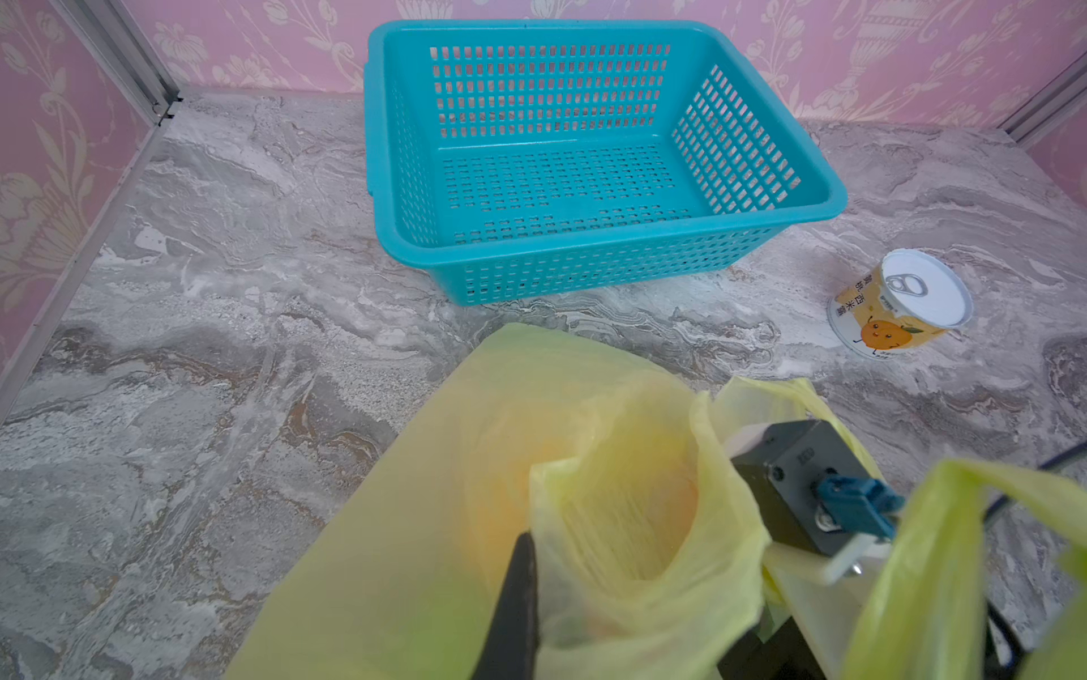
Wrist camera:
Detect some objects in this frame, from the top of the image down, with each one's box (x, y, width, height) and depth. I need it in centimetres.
- blue plastic basket: [365, 21, 482, 284], 42.5 cm
- yellow tin can: [827, 249, 146, 111], 31.4 cm

